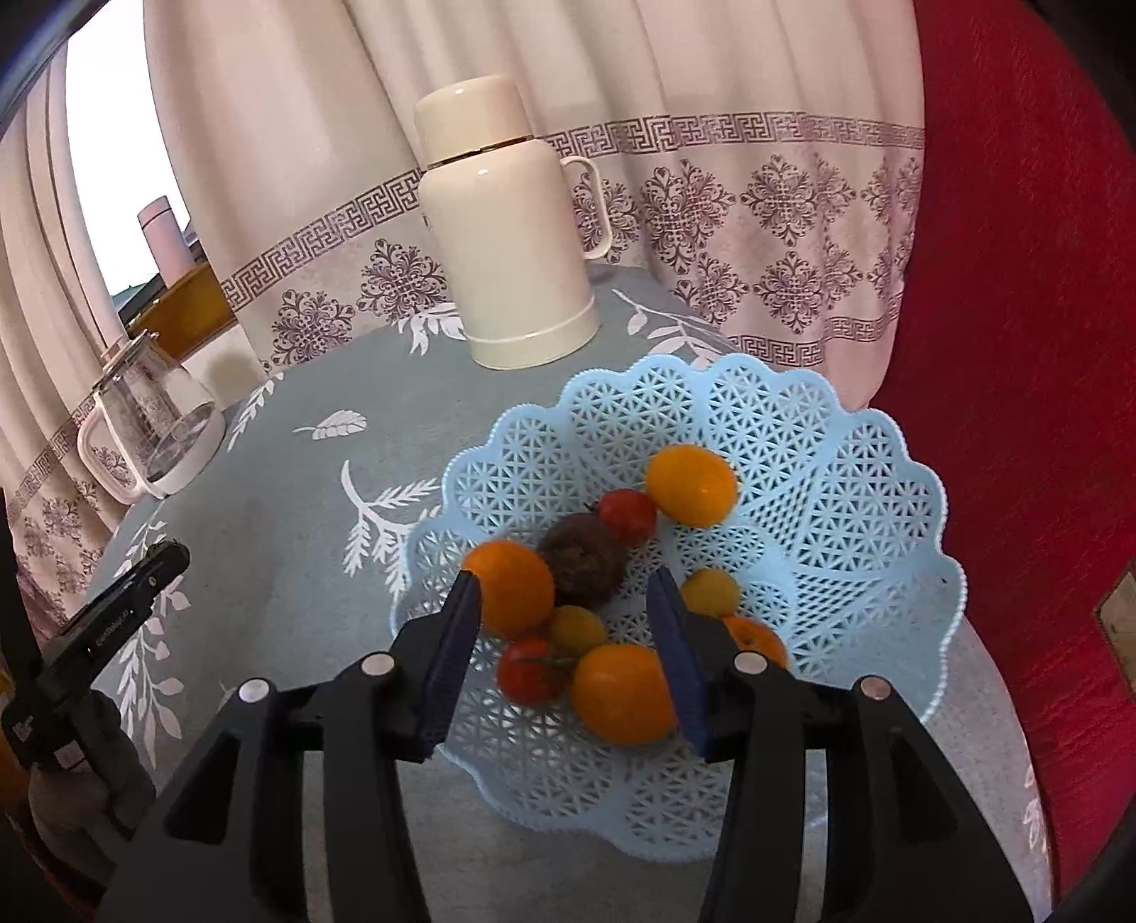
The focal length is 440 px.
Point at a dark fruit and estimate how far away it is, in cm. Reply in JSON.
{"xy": [586, 556], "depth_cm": 17.6}
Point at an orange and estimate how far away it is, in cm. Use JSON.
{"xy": [621, 696], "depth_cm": 12.3}
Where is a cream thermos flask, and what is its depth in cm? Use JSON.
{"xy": [495, 200], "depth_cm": 27.3}
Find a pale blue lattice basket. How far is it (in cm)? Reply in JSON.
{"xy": [830, 537], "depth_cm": 16.7}
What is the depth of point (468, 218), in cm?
28.2
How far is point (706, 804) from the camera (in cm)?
9.4
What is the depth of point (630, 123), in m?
0.410
